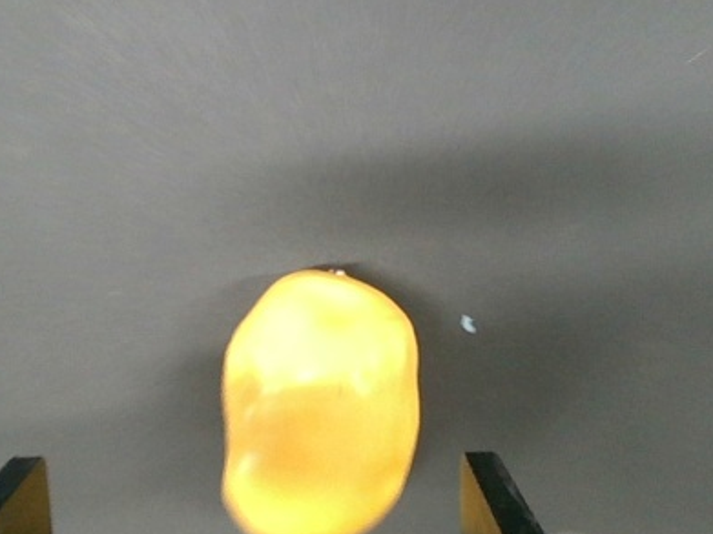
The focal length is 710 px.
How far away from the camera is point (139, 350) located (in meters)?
0.258

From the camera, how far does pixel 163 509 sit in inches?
10.77

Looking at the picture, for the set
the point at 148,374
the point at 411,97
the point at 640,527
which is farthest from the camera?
the point at 640,527

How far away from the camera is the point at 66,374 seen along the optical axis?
0.259 meters

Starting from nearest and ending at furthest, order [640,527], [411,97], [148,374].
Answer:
[411,97] → [148,374] → [640,527]

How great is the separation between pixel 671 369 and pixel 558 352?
42 millimetres

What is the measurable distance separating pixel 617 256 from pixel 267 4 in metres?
0.150

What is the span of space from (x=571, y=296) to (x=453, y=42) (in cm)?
9.9

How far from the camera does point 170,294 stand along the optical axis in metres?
0.253

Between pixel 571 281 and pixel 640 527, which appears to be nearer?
pixel 571 281

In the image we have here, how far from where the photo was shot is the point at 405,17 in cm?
23.4

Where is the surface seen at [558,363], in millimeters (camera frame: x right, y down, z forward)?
(73, 35, 265)

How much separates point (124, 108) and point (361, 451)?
0.454ft

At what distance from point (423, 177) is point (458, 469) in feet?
0.367

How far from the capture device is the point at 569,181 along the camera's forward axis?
0.249 m

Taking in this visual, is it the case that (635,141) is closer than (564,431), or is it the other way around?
(635,141)

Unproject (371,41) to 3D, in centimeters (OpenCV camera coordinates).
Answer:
(0.5, -7.6, 23.5)

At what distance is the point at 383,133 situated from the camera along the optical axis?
0.796 feet

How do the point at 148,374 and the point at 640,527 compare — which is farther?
the point at 640,527

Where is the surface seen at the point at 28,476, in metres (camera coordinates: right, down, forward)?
(-0.065, 0.042, 0.137)

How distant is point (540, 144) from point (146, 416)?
0.174 meters

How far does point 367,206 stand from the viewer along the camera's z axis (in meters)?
0.249

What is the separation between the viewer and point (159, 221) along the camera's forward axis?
0.247 m
